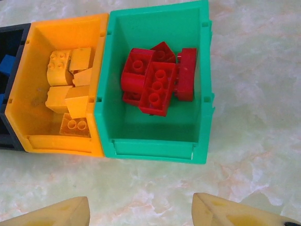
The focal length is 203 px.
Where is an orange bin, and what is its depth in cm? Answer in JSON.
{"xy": [63, 146], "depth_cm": 26.4}
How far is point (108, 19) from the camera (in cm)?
25.7
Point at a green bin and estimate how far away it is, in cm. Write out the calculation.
Pixel: (150, 150)
Edges: (100, 81), (211, 81)
Size in the image = 211 - 100 = 111 px
Actual size ≈ 11.9 cm
Depth = focal length · actual size / size in the image = 203 · 11.9 / 111 = 21.8 cm
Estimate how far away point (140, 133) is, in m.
0.280
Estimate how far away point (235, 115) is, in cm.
26.0
